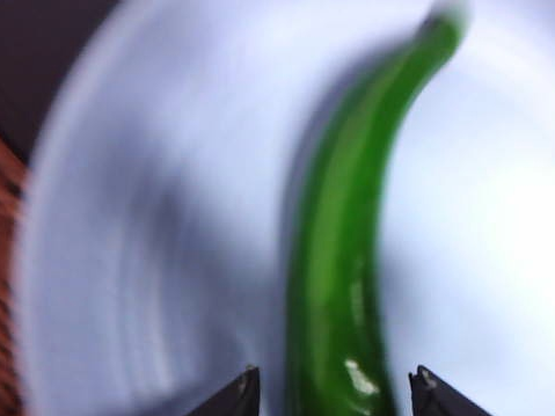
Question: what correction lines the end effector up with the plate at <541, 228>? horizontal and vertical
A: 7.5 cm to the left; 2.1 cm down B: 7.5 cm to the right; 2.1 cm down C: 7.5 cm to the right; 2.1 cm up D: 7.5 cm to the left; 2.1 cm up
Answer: C

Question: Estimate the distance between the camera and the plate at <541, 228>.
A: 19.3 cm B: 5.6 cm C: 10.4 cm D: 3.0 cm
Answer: A

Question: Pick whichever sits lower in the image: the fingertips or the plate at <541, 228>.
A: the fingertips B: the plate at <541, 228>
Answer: A

